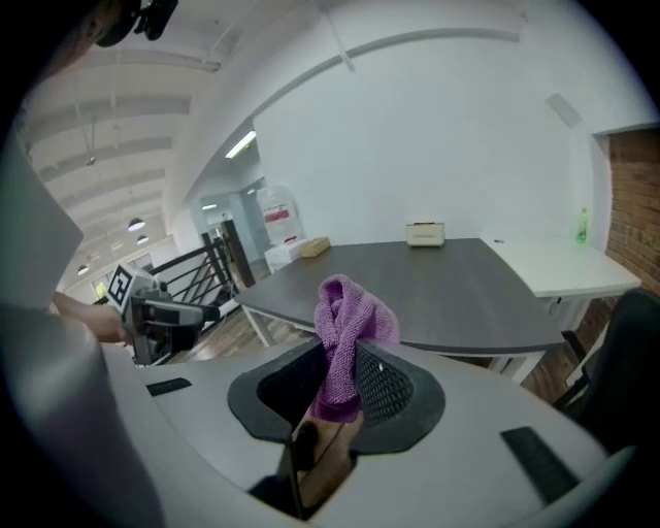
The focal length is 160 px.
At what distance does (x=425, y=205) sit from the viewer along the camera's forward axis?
32.24 inches

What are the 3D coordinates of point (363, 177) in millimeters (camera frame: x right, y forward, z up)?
(175, 925, 533)

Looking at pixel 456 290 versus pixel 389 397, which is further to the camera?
pixel 456 290

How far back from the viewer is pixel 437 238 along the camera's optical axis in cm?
71.3

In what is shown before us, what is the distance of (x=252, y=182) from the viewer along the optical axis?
11.336 ft

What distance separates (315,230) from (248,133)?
1.454 m

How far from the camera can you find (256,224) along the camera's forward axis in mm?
3956

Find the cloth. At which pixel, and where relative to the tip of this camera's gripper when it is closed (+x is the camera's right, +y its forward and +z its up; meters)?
(345, 335), offset (0.014, -0.006, 0.002)

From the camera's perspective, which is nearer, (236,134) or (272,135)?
(272,135)

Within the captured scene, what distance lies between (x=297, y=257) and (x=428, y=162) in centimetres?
104.4

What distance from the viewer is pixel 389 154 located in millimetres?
795

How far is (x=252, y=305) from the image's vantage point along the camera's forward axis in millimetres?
598

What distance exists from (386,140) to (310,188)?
2.055 ft

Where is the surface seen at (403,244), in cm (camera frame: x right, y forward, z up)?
(40.7, 89.4, 9.5)

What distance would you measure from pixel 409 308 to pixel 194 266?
3.426m

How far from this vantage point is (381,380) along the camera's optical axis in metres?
0.070

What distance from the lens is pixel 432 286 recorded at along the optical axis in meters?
0.466

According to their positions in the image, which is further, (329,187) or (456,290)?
(329,187)
